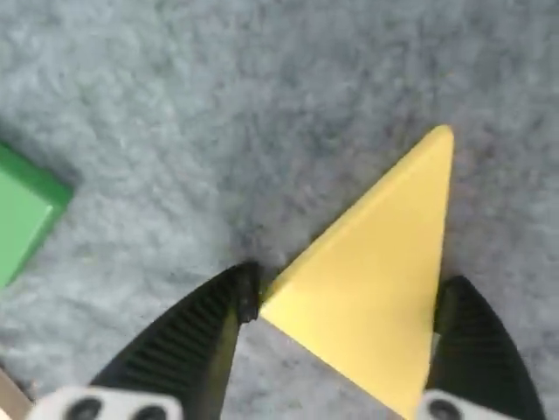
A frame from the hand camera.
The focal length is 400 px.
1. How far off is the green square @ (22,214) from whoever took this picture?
102 millimetres, roughly.
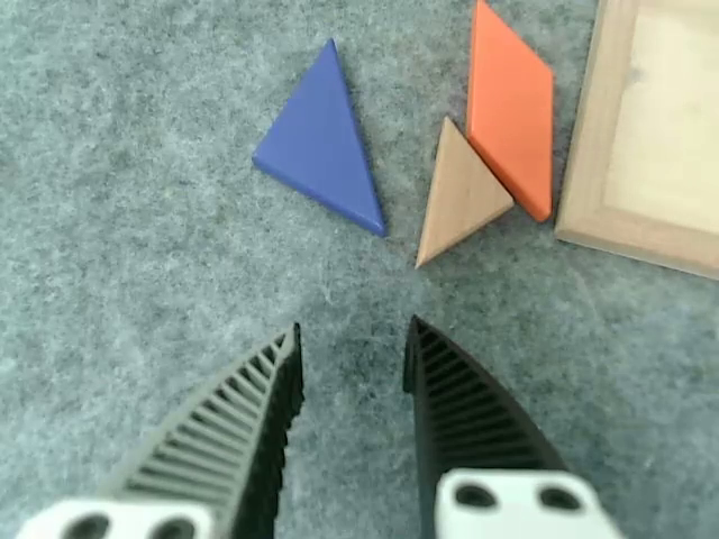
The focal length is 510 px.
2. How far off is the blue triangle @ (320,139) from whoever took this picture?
160 millimetres, roughly.
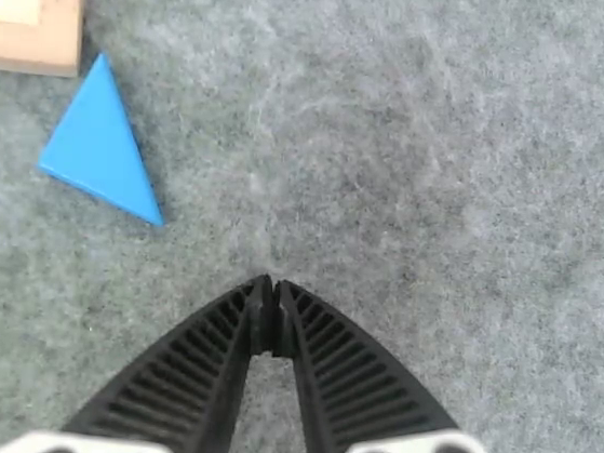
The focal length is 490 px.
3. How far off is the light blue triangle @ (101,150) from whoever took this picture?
129 millimetres, roughly.
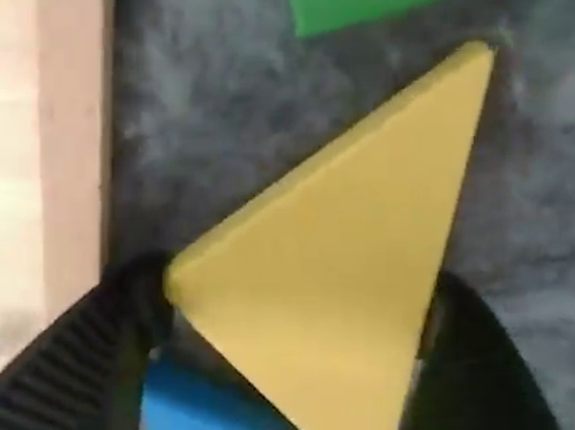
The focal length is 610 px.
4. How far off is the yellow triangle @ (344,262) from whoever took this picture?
116 millimetres, roughly.
